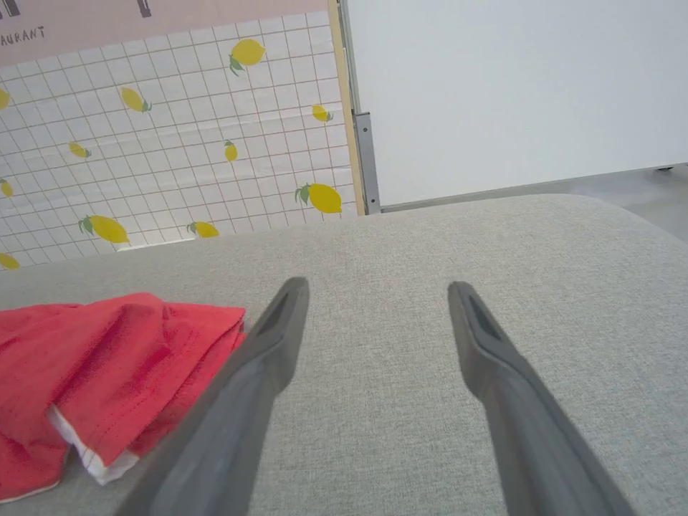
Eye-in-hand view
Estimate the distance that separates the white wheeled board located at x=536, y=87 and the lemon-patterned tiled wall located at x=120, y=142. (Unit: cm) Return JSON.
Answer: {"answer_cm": 111}
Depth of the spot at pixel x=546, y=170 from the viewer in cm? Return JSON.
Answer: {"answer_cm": 109}
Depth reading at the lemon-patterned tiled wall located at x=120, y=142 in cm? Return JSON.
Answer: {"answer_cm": 87}
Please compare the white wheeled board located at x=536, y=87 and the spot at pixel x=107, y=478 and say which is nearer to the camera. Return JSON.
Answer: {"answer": "spot at pixel x=107, y=478"}
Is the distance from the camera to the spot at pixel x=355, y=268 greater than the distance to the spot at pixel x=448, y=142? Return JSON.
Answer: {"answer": false}
